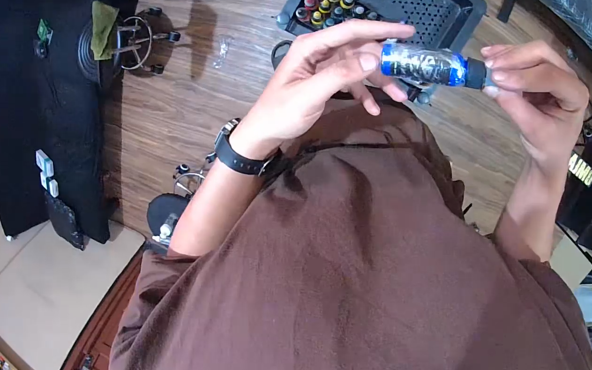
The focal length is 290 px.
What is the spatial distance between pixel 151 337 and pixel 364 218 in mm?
201

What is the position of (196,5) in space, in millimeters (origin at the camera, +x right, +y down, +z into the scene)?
(-512, -870, 1158)

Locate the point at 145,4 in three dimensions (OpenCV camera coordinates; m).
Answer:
(-0.821, -0.926, 1.141)

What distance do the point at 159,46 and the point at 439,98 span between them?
1.44 m

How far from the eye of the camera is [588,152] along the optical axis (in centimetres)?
105.0

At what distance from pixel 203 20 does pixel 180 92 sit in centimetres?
38.9

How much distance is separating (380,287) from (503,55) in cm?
19.4

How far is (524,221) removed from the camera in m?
0.26

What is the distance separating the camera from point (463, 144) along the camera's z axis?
1.30 m

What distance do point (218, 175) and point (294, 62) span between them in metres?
0.14

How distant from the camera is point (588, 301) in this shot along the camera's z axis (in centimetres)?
96.1

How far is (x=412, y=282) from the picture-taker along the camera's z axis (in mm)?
173

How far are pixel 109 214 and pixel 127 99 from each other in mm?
843

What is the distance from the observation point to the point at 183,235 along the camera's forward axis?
0.32 metres

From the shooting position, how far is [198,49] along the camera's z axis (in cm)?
128.6

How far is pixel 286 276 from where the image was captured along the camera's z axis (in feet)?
0.60

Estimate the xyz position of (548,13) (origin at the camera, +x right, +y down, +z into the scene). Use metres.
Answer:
(1.216, -0.893, 0.827)

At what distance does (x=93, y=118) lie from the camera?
4.435 feet
